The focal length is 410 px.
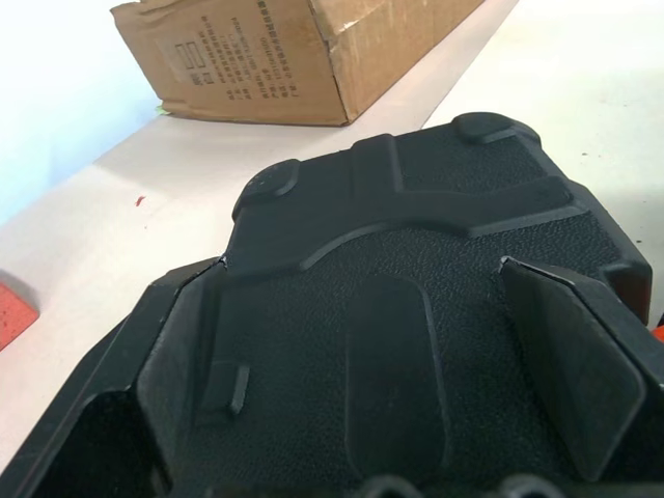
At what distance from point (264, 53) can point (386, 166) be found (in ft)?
0.703

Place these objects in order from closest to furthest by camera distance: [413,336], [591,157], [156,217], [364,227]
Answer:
[413,336]
[364,227]
[591,157]
[156,217]

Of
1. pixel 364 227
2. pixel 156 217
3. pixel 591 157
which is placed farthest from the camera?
pixel 156 217

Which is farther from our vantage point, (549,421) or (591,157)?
(591,157)

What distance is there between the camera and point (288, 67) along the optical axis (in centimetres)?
31.1

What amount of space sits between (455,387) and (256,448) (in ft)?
0.145

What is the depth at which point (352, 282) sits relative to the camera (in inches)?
4.46

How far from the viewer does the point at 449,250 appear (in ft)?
0.368

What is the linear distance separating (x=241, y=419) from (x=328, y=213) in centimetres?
7.3

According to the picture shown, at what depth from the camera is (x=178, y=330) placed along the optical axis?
2.84 inches

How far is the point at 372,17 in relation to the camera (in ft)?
0.981

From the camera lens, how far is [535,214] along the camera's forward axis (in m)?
0.112

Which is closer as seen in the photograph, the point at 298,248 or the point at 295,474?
the point at 295,474

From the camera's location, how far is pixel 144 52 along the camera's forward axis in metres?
0.410

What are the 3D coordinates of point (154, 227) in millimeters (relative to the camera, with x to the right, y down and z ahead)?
(-123, -17, 283)

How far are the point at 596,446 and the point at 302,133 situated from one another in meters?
0.293

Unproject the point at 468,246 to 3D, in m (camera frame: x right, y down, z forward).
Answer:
(0.037, -0.002, 0.111)

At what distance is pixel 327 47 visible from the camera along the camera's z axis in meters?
0.283

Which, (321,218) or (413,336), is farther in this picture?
(321,218)

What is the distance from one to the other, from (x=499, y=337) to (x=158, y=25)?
0.400 m

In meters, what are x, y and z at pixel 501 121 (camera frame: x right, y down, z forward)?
(0.064, -0.049, 0.154)

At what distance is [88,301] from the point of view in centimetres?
24.4

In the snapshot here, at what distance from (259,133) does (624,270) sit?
0.993 ft
